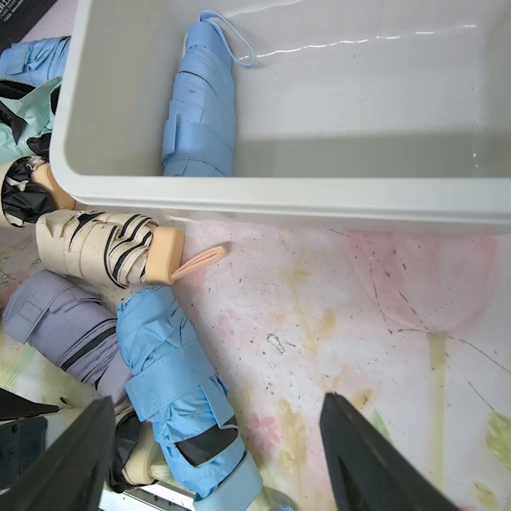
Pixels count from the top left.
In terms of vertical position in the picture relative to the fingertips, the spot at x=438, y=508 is further down.
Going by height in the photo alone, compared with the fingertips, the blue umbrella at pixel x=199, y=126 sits higher.
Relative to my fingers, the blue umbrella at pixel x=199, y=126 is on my left.
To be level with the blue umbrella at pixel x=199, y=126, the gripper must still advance 0.189m.
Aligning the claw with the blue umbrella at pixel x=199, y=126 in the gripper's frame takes 0.014m left and 0.067m up.
